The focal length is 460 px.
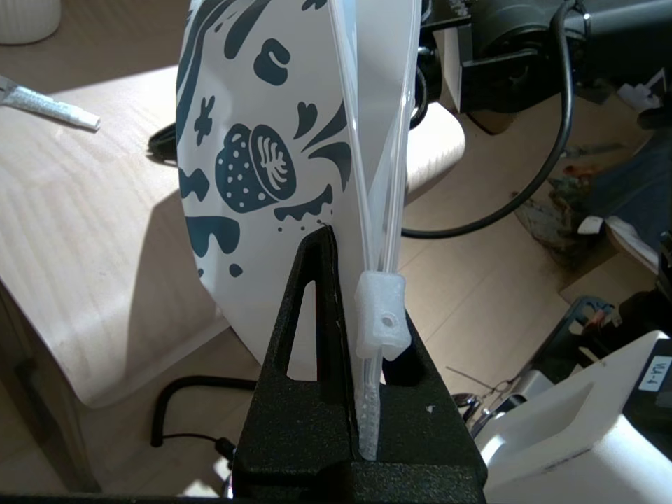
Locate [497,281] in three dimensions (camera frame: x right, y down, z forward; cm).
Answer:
(52.4, 9.8, 154.7)

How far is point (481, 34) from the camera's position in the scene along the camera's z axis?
10.79 inches

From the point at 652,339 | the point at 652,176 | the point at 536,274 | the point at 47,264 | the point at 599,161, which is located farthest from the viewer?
the point at 599,161

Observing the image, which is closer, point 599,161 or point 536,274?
point 536,274

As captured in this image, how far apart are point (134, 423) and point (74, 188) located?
73.3 cm

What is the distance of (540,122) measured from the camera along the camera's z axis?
2287 mm

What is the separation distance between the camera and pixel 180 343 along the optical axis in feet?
0.92

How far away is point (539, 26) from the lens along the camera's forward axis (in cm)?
26.5

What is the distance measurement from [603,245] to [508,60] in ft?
4.94

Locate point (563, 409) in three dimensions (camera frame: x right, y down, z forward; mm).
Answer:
(193, 135, 404)

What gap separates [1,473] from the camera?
76.1cm

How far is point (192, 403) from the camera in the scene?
37.14 inches

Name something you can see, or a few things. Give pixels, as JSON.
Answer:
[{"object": "slider", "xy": [382, 316]}, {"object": "bag", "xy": [259, 106]}]

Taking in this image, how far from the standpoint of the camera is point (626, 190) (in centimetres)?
131.5

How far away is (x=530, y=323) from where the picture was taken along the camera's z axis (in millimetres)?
1498

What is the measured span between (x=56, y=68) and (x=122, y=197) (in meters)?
0.14

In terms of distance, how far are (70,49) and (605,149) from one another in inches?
101.62

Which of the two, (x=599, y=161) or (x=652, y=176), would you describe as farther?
(x=599, y=161)
